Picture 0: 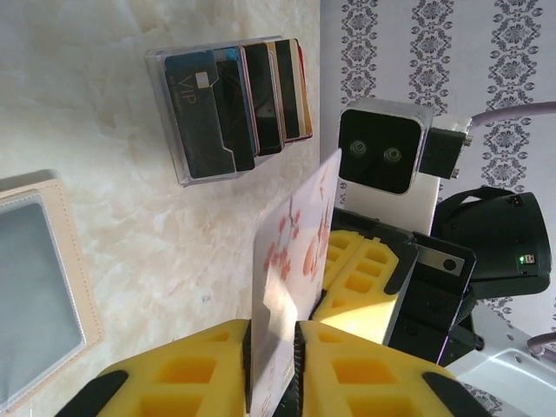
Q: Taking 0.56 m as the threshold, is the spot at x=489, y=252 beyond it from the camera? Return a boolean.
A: False
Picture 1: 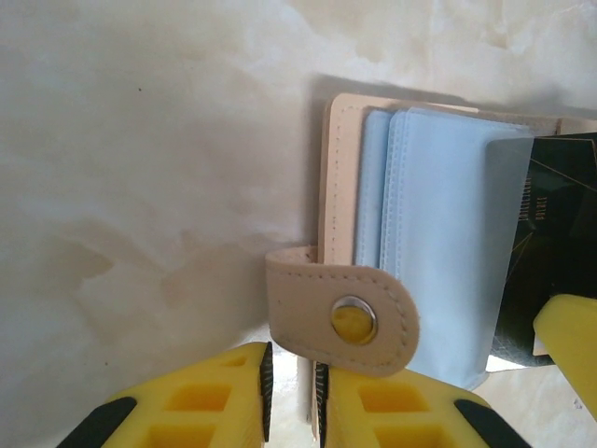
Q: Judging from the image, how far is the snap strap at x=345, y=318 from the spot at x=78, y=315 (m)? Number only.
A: 0.059
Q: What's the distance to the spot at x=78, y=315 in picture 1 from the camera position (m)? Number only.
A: 0.082
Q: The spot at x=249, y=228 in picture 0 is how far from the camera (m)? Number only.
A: 0.416
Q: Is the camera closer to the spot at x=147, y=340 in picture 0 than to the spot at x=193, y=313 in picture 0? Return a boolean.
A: True
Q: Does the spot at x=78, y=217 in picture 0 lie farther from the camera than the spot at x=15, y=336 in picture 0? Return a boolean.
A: True
